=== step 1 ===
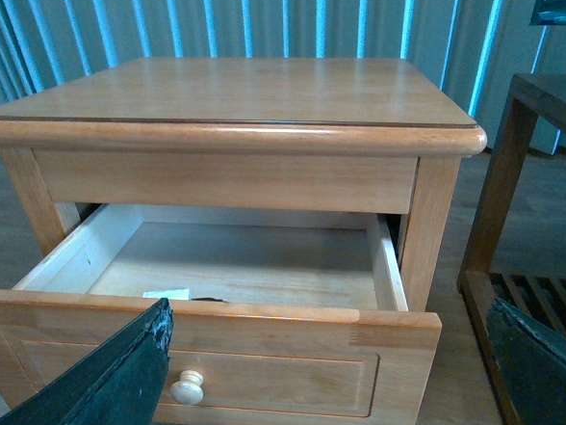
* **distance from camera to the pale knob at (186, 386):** 288 mm
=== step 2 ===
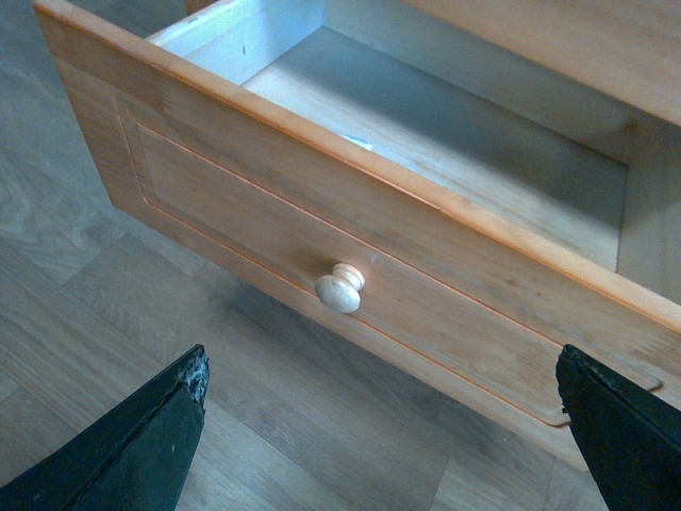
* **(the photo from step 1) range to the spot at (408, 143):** 326 mm
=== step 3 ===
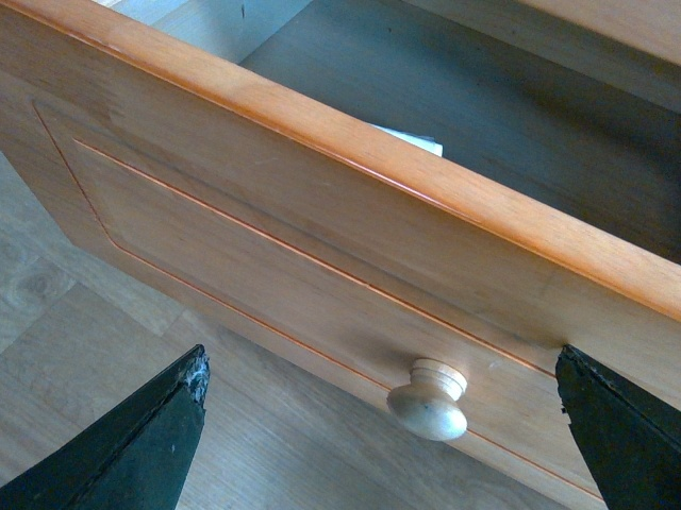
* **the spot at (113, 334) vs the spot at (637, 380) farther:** The spot at (113, 334)
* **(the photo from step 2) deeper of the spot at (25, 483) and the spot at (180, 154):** The spot at (180, 154)
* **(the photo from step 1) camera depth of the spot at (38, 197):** 411 mm
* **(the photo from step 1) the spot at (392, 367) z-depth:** 278 mm
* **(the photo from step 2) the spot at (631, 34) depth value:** 216 mm
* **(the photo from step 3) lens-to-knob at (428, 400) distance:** 116 mm
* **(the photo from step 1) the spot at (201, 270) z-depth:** 481 mm
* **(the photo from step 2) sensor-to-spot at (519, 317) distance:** 191 mm
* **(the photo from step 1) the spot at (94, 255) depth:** 458 mm
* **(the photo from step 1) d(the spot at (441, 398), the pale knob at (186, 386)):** 521 mm
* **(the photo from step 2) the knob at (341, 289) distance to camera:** 213 mm
